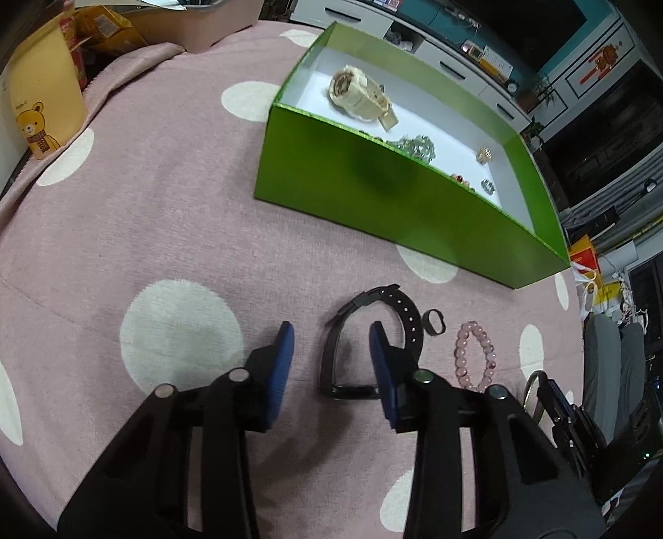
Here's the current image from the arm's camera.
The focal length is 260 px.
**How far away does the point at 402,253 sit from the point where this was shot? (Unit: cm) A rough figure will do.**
18 cm.

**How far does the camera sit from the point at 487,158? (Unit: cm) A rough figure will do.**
28 cm.

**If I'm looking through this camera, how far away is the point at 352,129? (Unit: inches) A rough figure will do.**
4 in.

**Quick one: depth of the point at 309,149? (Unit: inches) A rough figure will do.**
4 in.

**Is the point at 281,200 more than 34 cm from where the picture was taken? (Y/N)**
N.

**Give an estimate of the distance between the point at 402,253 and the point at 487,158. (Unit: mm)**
237 mm.

